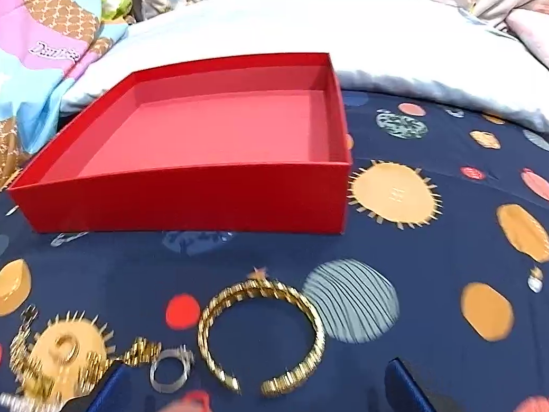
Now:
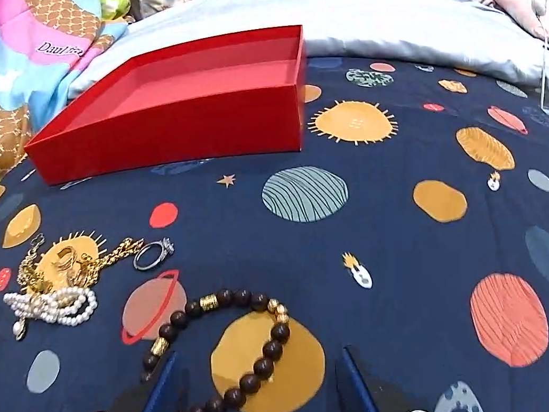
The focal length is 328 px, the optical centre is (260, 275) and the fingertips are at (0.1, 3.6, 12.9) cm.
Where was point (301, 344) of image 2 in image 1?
out of view
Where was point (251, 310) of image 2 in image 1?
out of view
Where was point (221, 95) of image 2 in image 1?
[257, 165]
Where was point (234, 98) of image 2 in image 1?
[271, 170]
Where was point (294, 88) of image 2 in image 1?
[345, 166]
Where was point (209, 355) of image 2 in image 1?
out of view
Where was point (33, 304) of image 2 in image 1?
out of view
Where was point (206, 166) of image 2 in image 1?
[231, 246]
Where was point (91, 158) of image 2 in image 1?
[89, 211]
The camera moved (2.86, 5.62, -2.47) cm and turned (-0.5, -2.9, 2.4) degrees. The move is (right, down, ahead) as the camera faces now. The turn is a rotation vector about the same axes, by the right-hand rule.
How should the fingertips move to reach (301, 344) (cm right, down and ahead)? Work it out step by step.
Same point in image 1: out of view, so can't triangulate
Estimated depth ≈ 13.1 cm
Right of the camera = (x − centre x) × depth ÷ focal length = (301 − 260) × 13.1 ÷ 328 = 1.6 cm
Down from the camera = (y − centre y) × depth ÷ focal length = (344 − 275) × 13.1 ÷ 328 = 2.8 cm
Offset = (right, down, depth) − fingertips = (1.6, 2.8, 13.1) − (0.1, 3.6, 12.9) = (1.5, -0.8, 0.2) cm
Between the fingers? yes
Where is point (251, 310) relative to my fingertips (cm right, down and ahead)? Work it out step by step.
Same point in image 1: out of view, so can't triangulate
Estimated depth ≈ 14.5 cm
Right of the camera = (x − centre x) × depth ÷ focal length = (251 − 260) × 14.5 ÷ 328 = -0.4 cm
Down from the camera = (y − centre y) × depth ÷ focal length = (310 − 275) × 14.5 ÷ 328 = 1.5 cm
Offset = (right, down, depth) − fingertips = (-0.4, 1.5, 14.5) − (0.1, 3.6, 12.9) = (-0.5, -2.1, 1.6) cm
Between the fingers? no
